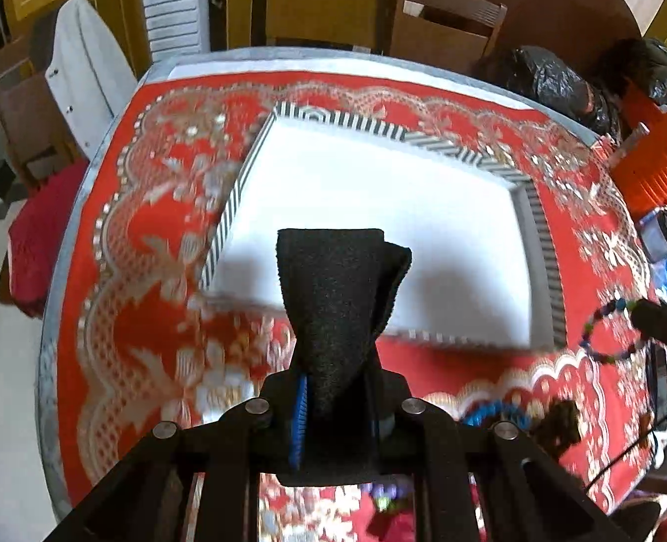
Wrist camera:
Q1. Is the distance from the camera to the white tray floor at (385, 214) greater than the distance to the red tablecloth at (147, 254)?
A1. yep

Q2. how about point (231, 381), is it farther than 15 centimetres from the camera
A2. yep

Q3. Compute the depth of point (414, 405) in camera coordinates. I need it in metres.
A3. 0.080 metres

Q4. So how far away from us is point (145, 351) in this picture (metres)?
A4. 0.203 metres

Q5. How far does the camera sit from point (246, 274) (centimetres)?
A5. 24.4 centimetres

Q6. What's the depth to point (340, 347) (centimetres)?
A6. 9.5 centimetres

